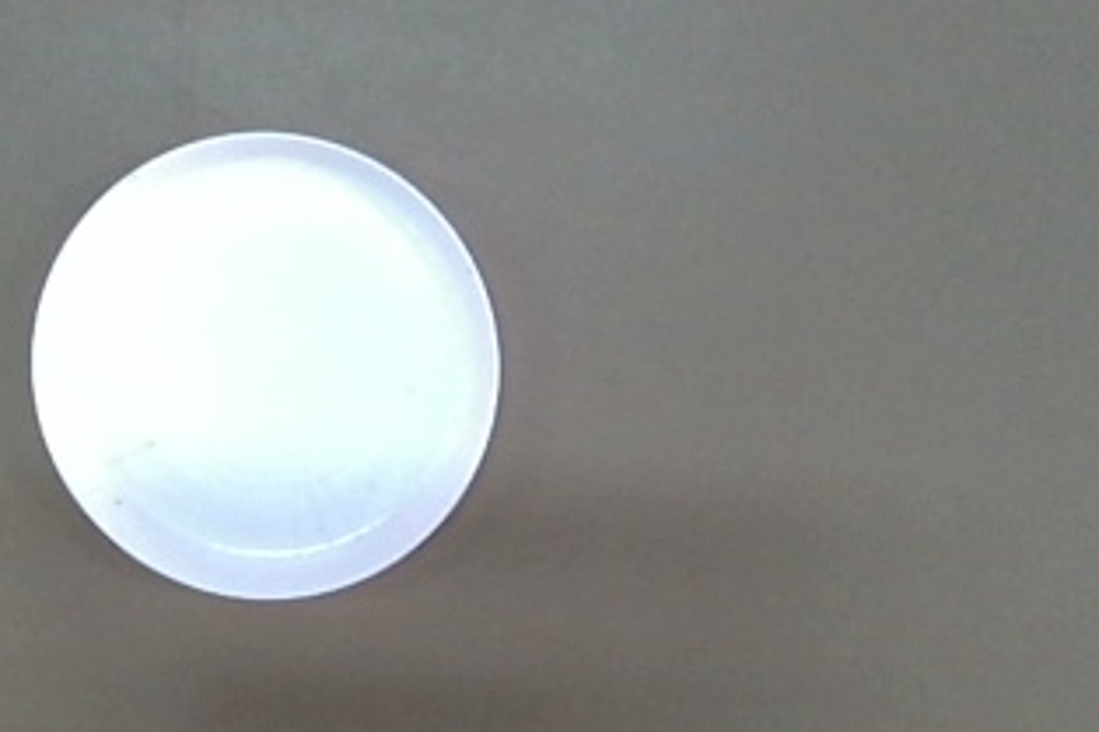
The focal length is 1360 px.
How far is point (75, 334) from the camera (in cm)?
54.3
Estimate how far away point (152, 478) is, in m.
0.56
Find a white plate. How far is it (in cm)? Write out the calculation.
Location: (264, 320)
Endpoints: (33, 366), (498, 366)
Size in the image = 498 − 33 = 465 px
Physical size ≈ 18.6 cm
Distance from the camera = focal length × physical size / size in the image = 1360 × 18.6 / 465 = 54.4 cm
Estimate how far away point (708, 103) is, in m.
0.53
